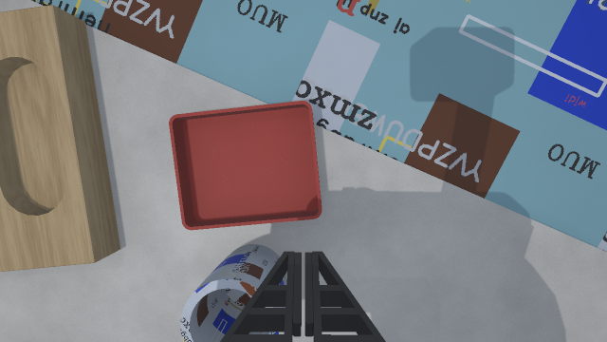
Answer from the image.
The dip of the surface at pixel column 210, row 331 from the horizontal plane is 89°.
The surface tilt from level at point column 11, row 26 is 0°.
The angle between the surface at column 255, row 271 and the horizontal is 89°.
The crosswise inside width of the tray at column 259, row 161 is 2.4 inches.
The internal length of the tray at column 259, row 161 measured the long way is 3.0 inches.
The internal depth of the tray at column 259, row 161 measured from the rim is 0.5 inches.
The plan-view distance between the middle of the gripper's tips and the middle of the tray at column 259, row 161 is 1.7 inches.
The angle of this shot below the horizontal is 85°.
